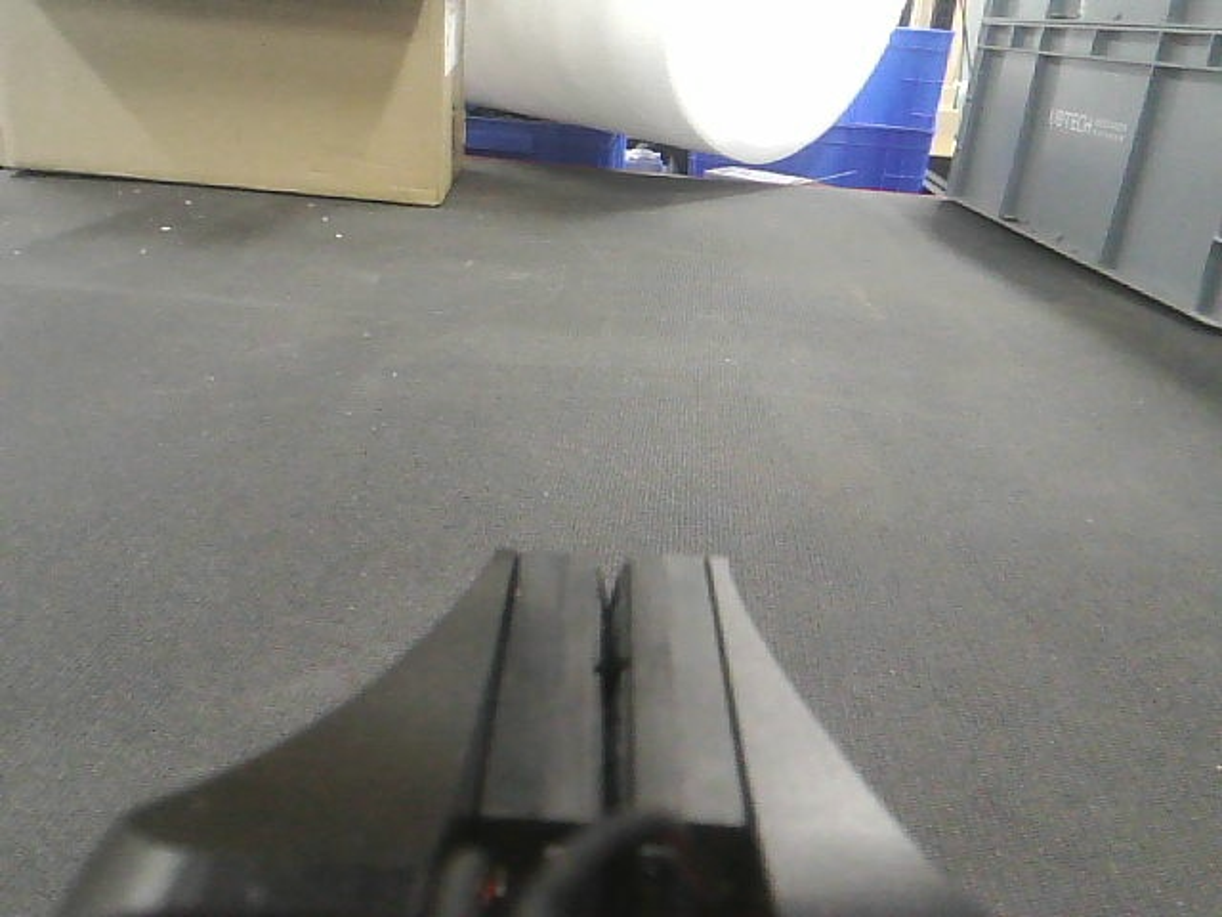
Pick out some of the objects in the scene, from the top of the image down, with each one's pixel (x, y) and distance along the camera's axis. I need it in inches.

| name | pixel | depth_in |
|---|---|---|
| white cylindrical roll | [755, 81] | 43.9 |
| blue plastic crate | [905, 86] | 58.4 |
| cardboard box | [338, 98] | 39.5 |
| gray plastic crate | [1091, 128] | 36.9 |
| blue plastic crate | [485, 134] | 53.8 |
| blue plastic crate | [848, 155] | 59.9 |

